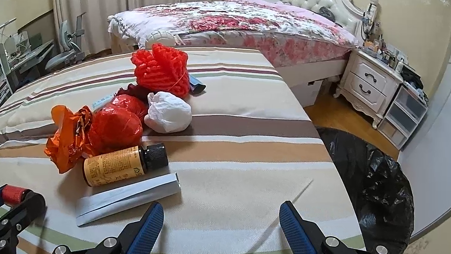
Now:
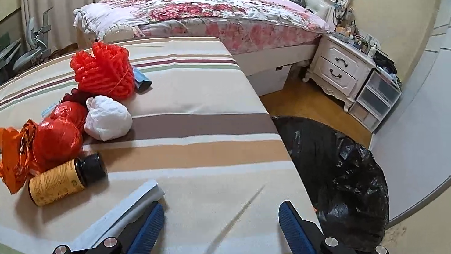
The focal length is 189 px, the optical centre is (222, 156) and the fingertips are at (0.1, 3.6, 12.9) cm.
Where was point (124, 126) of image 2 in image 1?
[187, 121]
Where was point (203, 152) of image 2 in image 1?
[258, 150]
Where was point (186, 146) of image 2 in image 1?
[242, 144]
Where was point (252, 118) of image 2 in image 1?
[299, 124]
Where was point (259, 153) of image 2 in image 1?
[305, 153]
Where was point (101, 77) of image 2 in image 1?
[161, 75]
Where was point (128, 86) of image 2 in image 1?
[184, 87]
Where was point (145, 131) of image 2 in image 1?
[203, 128]
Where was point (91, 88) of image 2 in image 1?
[151, 84]
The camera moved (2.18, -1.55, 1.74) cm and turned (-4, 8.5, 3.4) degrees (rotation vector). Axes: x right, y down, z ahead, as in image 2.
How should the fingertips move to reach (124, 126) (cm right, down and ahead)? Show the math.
Same point in image 1: (187, 121)
Lens distortion: too large to triangulate
Depth ≈ 13.6 cm
Right of the camera ≈ -7.8 cm
Down from the camera ≈ -2.3 cm
From the fingertips = (right, down, depth) - fingertips = (-7.8, -2.3, 13.6) - (0.1, 3.6, 12.9) = (-7.9, -5.9, 0.7) cm
Would closing now pinch that exact spot? no
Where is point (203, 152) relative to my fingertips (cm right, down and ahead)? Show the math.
Same point in image 1: (258, 150)
Lens distortion: small
Without the rotation = (258, 150) rotated by (4, -8.5, -3.4) degrees = (229, 136)
Parallax in x = 229 - 203 = 26 px
Pixels from centre = 229 - 222 = 7 px
Depth = (focal length · move right - pixels from centre · move ahead) / parallax = (189 · 2.18 - 7 · 1.74) / 26 = (412.02 - 12.18) / 26 = 399.84 / 26 = 15.4 cm
Right of the camera = (x - centre x) · depth / focal length = (203 - 222) · 15.4 / 189 = -1.5 cm
Down from the camera = (y - centre y) · depth / focal length = (152 - 156) · 15.4 / 189 = -0.3 cm
From the fingertips = (right, down, depth) - fingertips = (-1.5, -0.3, 15.4) - (0.1, 3.6, 12.9) = (-1.6, -3.9, 2.5) cm
Would closing now pinch that exact spot? no
